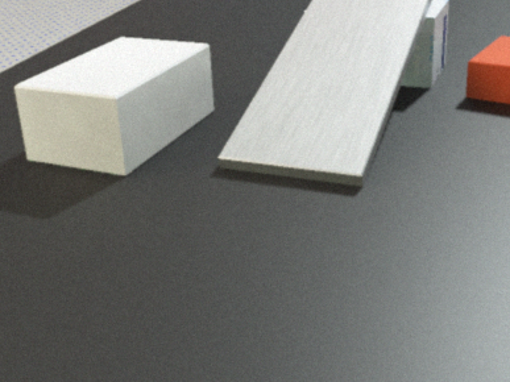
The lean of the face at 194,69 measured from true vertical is 0°.
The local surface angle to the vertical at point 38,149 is 0°.
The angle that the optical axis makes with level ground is 26°.
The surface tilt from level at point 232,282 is 0°.
